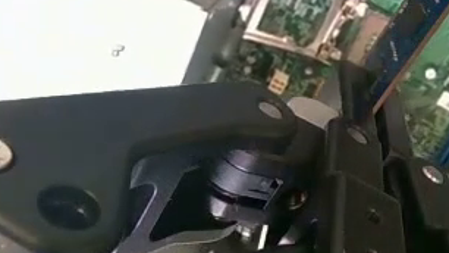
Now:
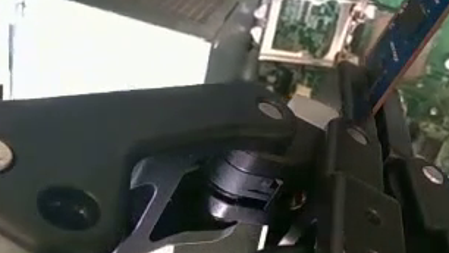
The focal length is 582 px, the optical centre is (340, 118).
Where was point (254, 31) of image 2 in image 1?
[243, 9]
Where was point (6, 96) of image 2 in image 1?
out of view
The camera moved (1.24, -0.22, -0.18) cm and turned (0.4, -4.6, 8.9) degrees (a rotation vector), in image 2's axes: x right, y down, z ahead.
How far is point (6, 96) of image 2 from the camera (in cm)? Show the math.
Same point in image 1: out of view, so can't triangulate
Estimated depth ~ 24.1 cm
